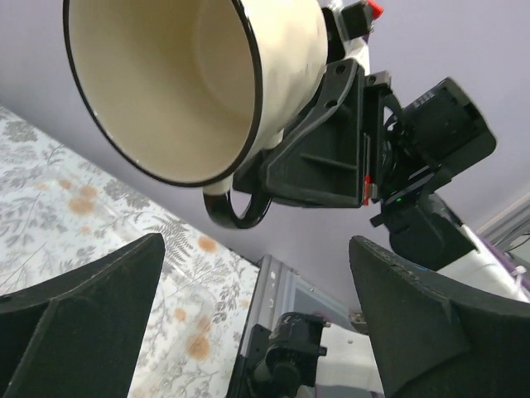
The side of the gripper that the mug at (192, 86) is on is the left.
Looking down the gripper's axis, the fingertips are behind the mug at (192, 86) by 0.060 metres.
